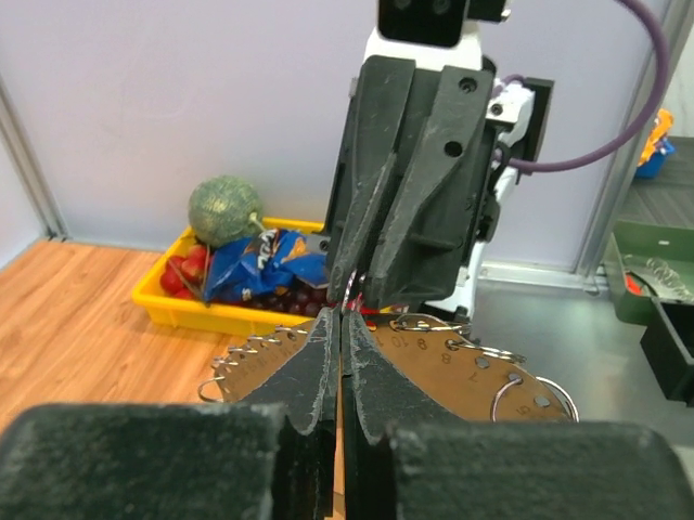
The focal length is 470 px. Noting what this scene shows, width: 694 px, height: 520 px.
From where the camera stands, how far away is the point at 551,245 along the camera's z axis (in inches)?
31.09

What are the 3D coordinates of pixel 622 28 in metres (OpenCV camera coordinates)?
(0.350, -0.294, 0.594)

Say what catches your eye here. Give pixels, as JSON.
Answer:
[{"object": "flat numbered plate", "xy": [440, 374]}]

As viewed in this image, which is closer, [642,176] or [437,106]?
[437,106]

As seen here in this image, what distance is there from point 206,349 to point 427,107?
0.552 metres

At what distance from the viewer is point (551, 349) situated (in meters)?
0.662

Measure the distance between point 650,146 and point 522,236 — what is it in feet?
7.886

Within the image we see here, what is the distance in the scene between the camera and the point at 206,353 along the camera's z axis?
0.662 metres

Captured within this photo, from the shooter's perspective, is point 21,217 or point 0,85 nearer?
point 0,85

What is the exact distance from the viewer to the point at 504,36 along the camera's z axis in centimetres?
62.4

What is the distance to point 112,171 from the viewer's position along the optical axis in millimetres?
855

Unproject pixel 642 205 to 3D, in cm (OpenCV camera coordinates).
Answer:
(161.7, -29.9, 255.7)

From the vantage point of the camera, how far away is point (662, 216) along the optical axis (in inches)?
96.67

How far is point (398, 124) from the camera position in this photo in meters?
0.197

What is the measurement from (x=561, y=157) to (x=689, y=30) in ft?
0.681

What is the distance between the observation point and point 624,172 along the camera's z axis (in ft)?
2.256

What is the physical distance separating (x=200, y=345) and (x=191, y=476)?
0.684 metres

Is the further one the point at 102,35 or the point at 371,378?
the point at 102,35
